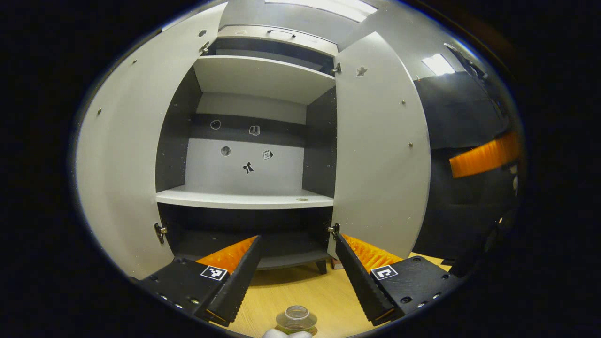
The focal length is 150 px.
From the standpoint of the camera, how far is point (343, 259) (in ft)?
0.366

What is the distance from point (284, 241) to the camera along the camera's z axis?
49.0cm

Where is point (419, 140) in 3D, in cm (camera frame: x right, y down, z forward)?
(19.3, -5.9, 19.1)

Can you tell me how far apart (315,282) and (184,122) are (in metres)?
0.729

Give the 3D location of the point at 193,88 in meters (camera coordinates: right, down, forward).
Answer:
(-0.366, -0.315, 0.325)

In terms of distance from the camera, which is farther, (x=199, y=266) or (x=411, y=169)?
(x=411, y=169)

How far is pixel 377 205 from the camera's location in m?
0.270

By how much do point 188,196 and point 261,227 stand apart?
0.370 m

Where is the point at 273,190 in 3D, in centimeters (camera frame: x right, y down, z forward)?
(-12.4, 8.5, 60.7)

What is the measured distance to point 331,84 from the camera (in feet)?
1.446

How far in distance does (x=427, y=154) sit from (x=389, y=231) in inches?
6.77

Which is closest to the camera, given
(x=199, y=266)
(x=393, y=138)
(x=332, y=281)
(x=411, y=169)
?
(x=199, y=266)

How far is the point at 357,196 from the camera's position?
1.064 ft

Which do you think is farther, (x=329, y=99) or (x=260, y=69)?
(x=329, y=99)

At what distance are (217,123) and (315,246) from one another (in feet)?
2.035

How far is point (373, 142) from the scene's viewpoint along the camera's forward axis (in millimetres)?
290

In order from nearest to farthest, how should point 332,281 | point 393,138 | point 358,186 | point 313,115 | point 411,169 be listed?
point 411,169 → point 393,138 → point 358,186 → point 332,281 → point 313,115

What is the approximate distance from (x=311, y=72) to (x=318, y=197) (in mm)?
441

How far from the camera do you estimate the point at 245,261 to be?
90 mm

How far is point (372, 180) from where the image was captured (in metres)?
0.290

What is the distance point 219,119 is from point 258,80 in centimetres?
22.5

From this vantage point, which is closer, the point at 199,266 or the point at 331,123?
the point at 199,266

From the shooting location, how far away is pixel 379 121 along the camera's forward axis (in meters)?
0.274
